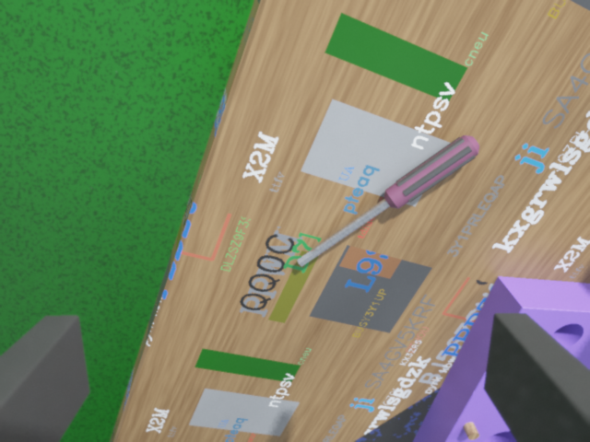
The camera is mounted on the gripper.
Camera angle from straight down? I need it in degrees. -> 33 deg
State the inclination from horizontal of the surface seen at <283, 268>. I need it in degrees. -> 0 deg
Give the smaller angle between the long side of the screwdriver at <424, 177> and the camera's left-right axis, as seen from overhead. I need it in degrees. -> 37 deg
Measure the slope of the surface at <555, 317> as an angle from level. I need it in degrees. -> 0 deg
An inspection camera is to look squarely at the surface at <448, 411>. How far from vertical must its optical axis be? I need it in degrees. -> 90 deg
